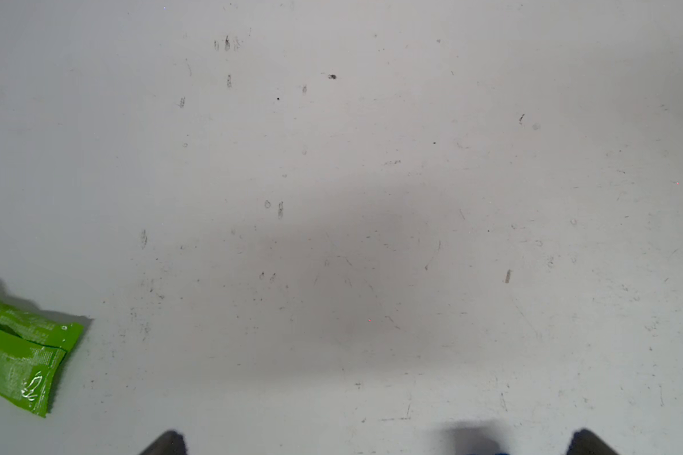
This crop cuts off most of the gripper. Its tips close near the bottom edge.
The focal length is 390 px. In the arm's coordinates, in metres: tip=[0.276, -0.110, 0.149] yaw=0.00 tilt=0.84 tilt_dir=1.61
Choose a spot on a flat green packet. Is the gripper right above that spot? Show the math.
Flat green packet: pixel (7, 349)
Going straight down, the gripper lands at: (385, 414)
Error right in the picture: about -0.234 m
Error up in the picture: about 0.036 m
Picture right, in the arm's axes = (cos(yaw), sin(yaw)) = (cos(0.00), sin(0.00)) = (1.000, 0.000)
Picture up, in the arm's axes = (-sin(yaw), cos(yaw)) = (0.000, 1.000)
Move = error right * picture right + error up * picture up = -0.234 * (1.000, 0.000) + 0.036 * (0.000, 1.000) = (-0.234, 0.036) m
Goal = tip + move = (0.276, -0.110) + (-0.234, 0.036) = (0.042, -0.074) m
Length of the move = sqrt((-0.234)^2 + 0.036^2) = 0.237 m
Lined up (within 0.02 m)? 0.237 >= 0.02, so no
